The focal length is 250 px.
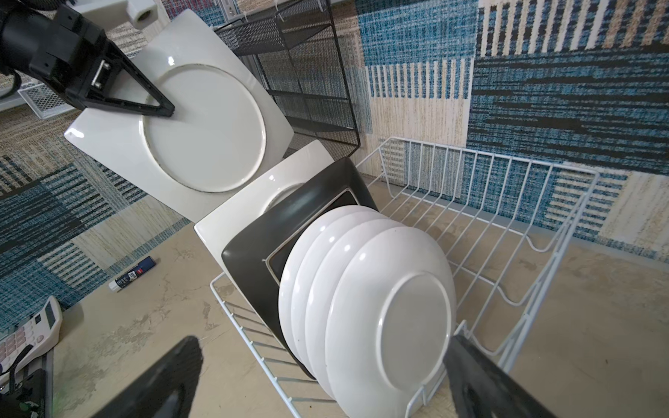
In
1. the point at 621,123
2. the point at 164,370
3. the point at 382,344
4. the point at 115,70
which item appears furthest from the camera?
the point at 621,123

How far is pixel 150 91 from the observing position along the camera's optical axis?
0.928 feet

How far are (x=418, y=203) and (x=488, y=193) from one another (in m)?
0.129

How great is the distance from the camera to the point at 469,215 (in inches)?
19.64

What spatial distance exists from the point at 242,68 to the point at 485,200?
0.484 metres

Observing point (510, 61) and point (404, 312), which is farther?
point (510, 61)

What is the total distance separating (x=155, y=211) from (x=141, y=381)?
31.30 inches

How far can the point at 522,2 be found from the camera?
1.102 ft

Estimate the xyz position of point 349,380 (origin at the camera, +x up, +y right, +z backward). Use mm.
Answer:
(-146, 13, -232)

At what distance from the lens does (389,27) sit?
0.462m

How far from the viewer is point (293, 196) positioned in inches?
11.67

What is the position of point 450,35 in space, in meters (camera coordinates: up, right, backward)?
(0.256, 0.182, -0.407)

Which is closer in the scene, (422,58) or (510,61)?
(510,61)

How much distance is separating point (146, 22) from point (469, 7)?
427mm

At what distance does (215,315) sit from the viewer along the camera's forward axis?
46.0 centimetres

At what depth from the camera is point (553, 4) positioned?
320 millimetres

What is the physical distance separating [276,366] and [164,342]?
0.756ft

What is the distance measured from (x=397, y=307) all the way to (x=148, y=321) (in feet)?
1.650

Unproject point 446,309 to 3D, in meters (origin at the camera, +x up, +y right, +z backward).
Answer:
(-0.106, 0.126, -0.292)

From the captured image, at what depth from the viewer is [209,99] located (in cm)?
32.4

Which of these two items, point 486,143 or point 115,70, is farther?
point 486,143

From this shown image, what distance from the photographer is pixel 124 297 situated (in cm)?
55.2

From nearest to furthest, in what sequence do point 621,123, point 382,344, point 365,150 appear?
point 382,344, point 621,123, point 365,150
